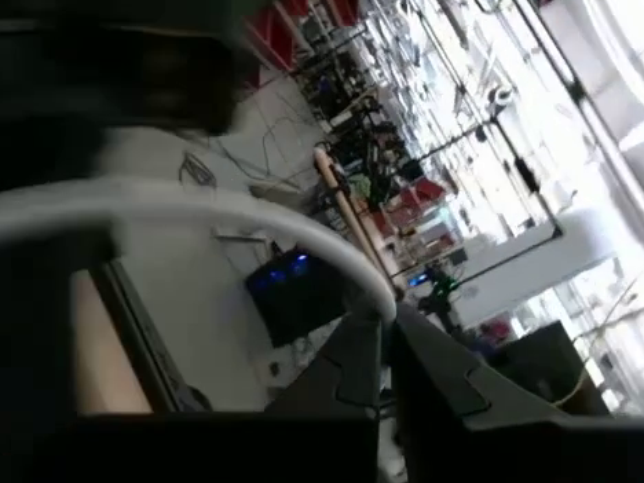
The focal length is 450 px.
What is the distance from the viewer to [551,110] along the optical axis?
142.61 inches

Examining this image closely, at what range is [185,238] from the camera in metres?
2.262

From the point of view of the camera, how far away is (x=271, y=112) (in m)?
4.569

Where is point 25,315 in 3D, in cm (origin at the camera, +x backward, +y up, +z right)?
(-9.4, -1.5, -6.1)

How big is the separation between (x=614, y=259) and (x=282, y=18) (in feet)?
10.444

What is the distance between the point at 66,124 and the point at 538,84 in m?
4.256

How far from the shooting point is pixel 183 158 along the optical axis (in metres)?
2.701

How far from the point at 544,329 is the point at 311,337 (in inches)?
53.33

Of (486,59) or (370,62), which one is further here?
(370,62)

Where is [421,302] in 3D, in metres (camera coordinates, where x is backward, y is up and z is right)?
(-2.615, -0.360, 0.596)

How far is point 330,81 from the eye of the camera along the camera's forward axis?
15.497ft

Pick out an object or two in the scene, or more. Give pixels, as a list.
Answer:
- white cord (330, 247)

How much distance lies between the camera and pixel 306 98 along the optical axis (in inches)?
191.83

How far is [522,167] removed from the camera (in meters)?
2.863

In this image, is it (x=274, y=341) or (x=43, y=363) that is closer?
(x=43, y=363)

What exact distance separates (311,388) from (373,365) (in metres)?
0.012

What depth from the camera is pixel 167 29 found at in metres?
0.130

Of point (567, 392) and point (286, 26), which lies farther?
point (286, 26)
